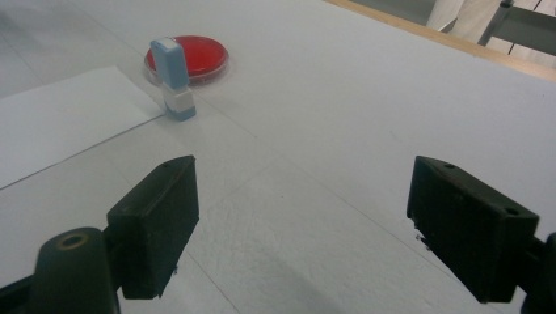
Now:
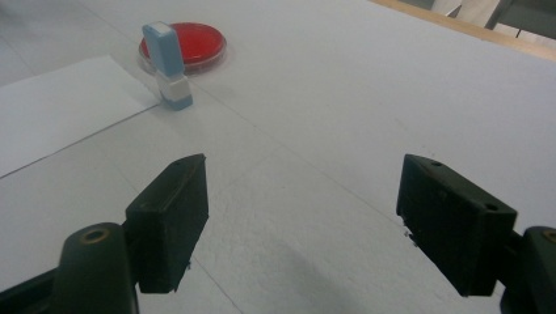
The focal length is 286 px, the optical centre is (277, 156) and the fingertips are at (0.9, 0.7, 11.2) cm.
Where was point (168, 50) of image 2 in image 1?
[174, 65]
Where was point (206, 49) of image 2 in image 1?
[209, 61]
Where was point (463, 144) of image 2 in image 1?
[455, 157]
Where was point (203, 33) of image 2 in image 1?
[206, 46]
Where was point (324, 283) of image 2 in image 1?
[320, 288]
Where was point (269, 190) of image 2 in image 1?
[269, 199]
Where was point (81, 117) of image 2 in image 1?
[88, 126]
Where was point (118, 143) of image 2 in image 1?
[124, 152]
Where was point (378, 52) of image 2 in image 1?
[374, 67]
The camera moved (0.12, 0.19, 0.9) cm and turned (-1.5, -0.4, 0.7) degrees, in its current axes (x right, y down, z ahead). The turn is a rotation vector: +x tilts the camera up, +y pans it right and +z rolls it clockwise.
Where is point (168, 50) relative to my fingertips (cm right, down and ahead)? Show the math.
Same point in image 1: (174, 65)
Lens distortion: small
Without the rotation = (174, 65) rotated by (1.5, 0.4, -0.7) degrees = (174, 58)
Shift in y = 58 − 50 = 8 px, too small to triangulate
Depth ≈ 18.8 cm
Right of the camera = (x − centre x) × depth / focal length = (168 − 277) × 18.8 / 286 = -7.2 cm
Down from the camera = (y − centre y) × depth / focal length = (50 − 156) × 18.8 / 286 = -7.0 cm
Offset = (right, down, depth) − fingertips = (-7.2, -7.0, 18.8) − (0.9, 0.7, 11.2) = (-8.1, -7.7, 7.6) cm
Between the fingers? no
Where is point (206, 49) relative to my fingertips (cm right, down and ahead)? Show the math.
Same point in image 1: (209, 61)
Lens distortion: small
Without the rotation = (209, 61) rotated by (1.5, 0.4, -0.7) degrees = (209, 54)
Shift in y = 54 − 49 = 5 px, too small to triangulate
Depth ≈ 26.2 cm
Right of the camera = (x − centre x) × depth / focal length = (206 − 277) × 26.2 / 286 = -6.5 cm
Down from the camera = (y − centre y) × depth / focal length = (49 − 156) × 26.2 / 286 = -9.8 cm
Offset = (right, down, depth) − fingertips = (-6.5, -9.8, 26.2) − (0.9, 0.7, 11.2) = (-7.4, -10.5, 15.0) cm
Between the fingers? no
